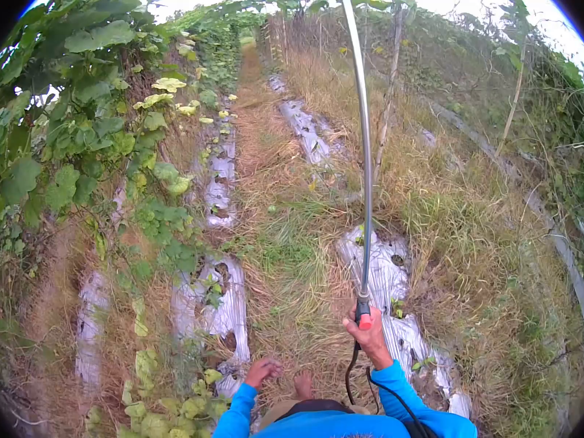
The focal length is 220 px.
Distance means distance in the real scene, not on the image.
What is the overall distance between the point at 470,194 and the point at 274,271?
1700mm

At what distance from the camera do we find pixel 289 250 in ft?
5.52

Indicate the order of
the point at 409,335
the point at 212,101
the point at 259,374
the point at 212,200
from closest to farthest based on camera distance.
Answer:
the point at 259,374
the point at 409,335
the point at 212,200
the point at 212,101

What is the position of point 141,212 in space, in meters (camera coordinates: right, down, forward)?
(-0.677, -0.039, 0.845)

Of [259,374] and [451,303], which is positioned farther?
[451,303]

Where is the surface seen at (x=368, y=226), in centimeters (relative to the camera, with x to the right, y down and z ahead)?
(10.1, 1.0, 28.5)

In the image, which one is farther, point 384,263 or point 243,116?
point 243,116

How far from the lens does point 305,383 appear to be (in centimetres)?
110.1

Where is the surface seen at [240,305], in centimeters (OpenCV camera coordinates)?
(-35.2, 58.3, 140.7)

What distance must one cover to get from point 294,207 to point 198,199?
790 mm

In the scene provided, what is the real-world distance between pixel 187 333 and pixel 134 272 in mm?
410

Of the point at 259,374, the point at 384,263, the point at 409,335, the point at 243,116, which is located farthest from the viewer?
the point at 243,116

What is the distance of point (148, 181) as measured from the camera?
98.0cm

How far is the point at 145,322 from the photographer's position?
0.72 m

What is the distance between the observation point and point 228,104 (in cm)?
382.0

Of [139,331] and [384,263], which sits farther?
[384,263]

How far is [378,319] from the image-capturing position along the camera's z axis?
388 millimetres

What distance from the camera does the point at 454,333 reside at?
974 millimetres

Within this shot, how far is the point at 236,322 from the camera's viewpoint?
1328 mm

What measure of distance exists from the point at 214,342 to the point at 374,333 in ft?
3.45

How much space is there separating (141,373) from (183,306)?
0.63 m

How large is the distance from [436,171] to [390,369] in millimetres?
1967

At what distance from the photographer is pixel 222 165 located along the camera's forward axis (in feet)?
8.03
